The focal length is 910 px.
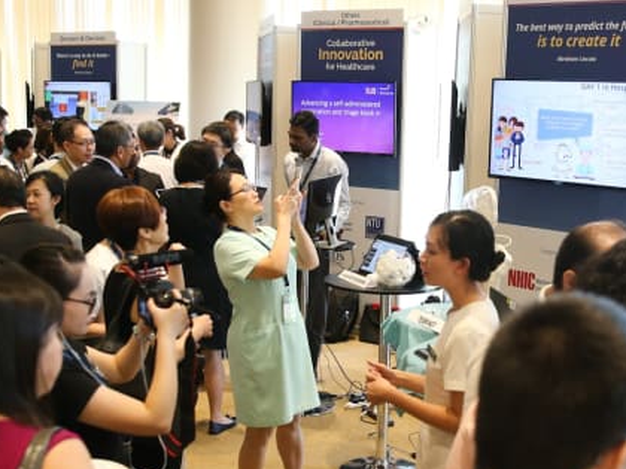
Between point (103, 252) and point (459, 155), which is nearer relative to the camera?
point (103, 252)

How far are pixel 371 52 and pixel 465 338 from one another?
4271 millimetres

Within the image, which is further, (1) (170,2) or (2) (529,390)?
(1) (170,2)

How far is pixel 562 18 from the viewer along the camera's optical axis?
4668mm

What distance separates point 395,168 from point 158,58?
16.9 ft

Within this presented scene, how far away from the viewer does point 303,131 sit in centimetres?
571

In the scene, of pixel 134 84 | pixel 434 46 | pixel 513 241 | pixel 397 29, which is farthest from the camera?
pixel 134 84

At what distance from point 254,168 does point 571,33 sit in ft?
16.2

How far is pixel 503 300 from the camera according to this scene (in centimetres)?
330

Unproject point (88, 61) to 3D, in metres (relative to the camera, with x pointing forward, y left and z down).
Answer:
(9.98, 2.43, -1.87)

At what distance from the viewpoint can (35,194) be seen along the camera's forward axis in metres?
3.94

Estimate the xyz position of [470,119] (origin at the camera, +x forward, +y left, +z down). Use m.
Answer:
(5.30, -0.91, -0.66)

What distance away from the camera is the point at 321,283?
5.68 m

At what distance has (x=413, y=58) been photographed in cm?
669

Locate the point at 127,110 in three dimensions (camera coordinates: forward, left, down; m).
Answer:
(9.02, 1.82, -1.21)

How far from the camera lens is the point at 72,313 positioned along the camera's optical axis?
212cm

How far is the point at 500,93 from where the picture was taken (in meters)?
4.87

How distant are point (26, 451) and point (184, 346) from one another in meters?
1.07

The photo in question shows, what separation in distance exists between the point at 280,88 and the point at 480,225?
15.4 feet

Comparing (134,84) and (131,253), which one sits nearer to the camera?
(131,253)

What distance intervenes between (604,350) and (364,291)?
10.6 feet

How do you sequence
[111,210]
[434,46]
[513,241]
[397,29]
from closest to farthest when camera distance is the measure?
[111,210] → [513,241] → [397,29] → [434,46]

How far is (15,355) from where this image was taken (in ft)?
4.61
